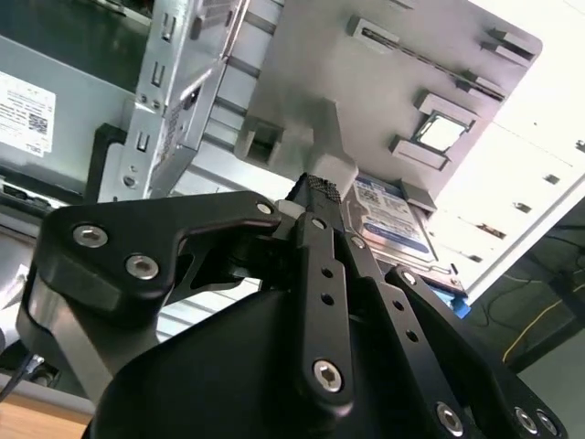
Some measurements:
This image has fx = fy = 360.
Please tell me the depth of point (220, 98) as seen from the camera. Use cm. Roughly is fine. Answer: About 35 cm
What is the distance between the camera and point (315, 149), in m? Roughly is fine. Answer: About 0.26 m
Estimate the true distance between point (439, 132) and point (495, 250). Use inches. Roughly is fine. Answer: About 7 in
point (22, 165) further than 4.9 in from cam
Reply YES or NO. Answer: YES
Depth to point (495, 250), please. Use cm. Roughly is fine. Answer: About 43 cm
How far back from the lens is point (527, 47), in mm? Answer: About 288 mm
